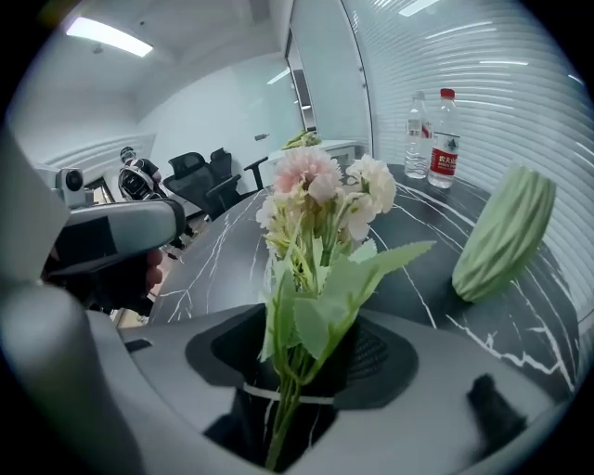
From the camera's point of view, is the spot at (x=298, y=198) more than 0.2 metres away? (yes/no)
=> no
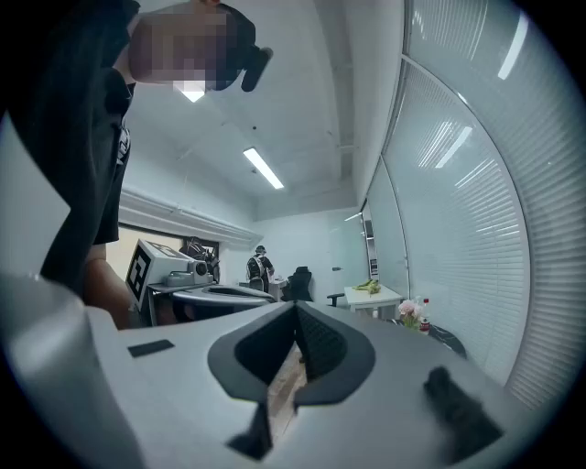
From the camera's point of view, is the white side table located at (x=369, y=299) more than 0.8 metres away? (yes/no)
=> yes
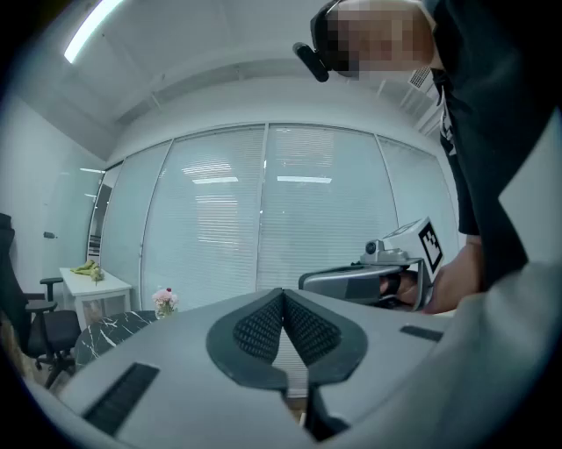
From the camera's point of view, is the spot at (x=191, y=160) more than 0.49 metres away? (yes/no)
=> yes
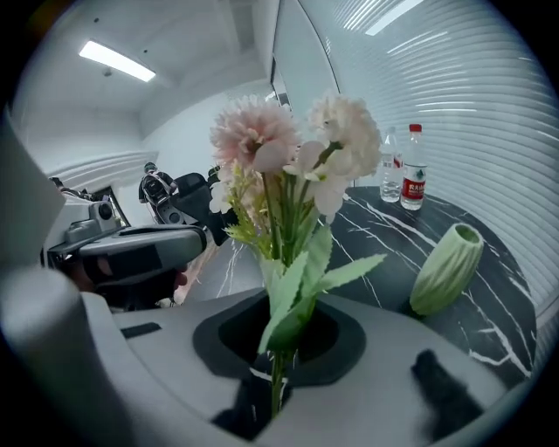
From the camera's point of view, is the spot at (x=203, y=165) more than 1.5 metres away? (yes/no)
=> yes
